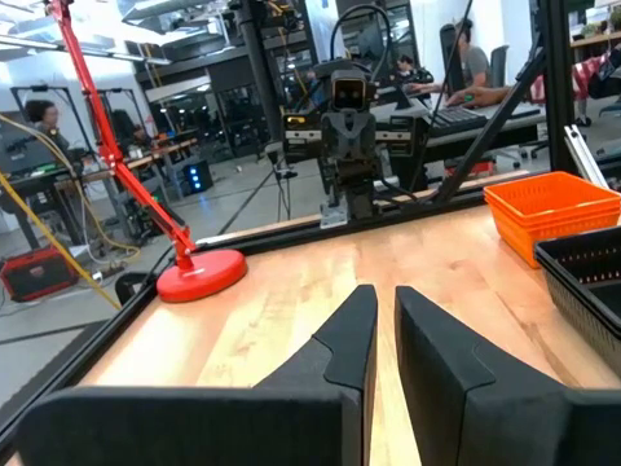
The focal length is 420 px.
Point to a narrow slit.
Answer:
[382,300]

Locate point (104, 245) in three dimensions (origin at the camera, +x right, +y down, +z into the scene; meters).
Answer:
(-1.858, 0.112, 3.931)

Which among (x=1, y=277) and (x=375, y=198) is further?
(x=1, y=277)

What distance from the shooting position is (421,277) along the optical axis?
0.527m

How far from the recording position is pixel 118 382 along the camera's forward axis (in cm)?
48.2

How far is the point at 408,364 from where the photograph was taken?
8.7 centimetres

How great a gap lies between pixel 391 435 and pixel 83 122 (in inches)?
179.42

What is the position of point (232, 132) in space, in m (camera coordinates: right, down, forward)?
(-0.829, -1.073, 4.573)

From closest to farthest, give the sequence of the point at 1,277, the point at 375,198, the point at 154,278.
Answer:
the point at 154,278, the point at 375,198, the point at 1,277

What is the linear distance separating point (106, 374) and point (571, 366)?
486 mm

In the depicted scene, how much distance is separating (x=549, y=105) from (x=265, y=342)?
599mm

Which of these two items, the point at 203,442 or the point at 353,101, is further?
the point at 353,101

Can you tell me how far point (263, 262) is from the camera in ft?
2.412

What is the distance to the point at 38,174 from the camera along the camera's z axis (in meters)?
3.613

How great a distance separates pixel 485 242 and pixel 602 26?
12.695ft

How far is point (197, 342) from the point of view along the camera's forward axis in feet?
1.709

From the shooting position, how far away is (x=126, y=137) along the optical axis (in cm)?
415.5

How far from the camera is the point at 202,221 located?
3635 mm
